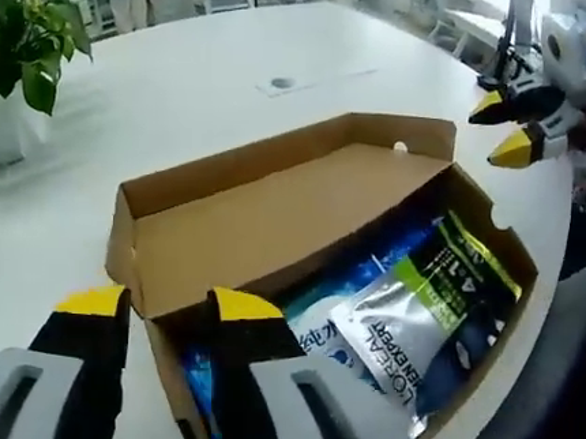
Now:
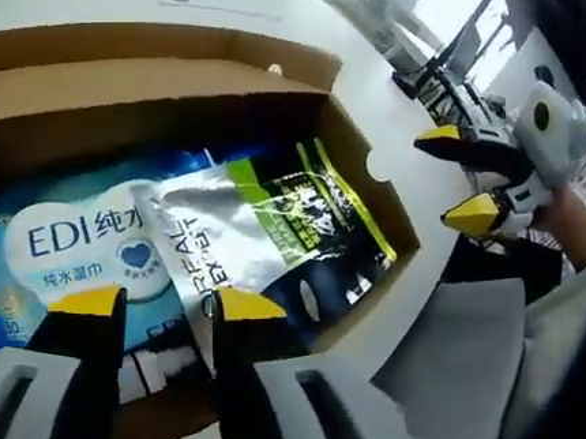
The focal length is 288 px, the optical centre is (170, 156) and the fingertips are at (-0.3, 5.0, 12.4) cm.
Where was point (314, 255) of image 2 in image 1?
[463, 318]
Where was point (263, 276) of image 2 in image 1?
[431, 349]
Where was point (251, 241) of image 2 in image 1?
[420, 325]
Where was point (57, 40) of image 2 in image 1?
[209, 172]
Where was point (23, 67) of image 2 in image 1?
[180, 205]
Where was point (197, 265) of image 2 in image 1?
[386, 356]
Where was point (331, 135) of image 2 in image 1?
[461, 201]
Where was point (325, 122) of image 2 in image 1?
[454, 191]
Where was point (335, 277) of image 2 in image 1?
[479, 328]
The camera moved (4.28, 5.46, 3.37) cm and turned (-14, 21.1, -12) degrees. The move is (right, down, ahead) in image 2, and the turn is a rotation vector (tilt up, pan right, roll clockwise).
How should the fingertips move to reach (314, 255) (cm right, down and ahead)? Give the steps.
In image 1: (463, 318)
Lens distortion: too large to triangulate
Depth by eye: about 14.6 cm
Right of the camera: about 8.4 cm
Down from the camera: about 5.8 cm
Offset = (right, down, depth) - fingertips = (8.4, 5.8, 14.6) - (-0.3, 5.0, 12.4) = (8.7, 0.8, 2.2) cm
Between the fingers? no
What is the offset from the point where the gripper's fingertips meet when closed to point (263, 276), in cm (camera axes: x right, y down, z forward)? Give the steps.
In image 1: (431, 349)
Lens distortion: too large to triangulate
Depth by eye: about 13.3 cm
Right of the camera: about 4.8 cm
Down from the camera: about 6.1 cm
Offset = (right, down, depth) - fingertips = (4.8, 6.1, 13.3) - (-0.3, 5.0, 12.4) = (5.1, 1.1, 0.9) cm
Between the fingers? no
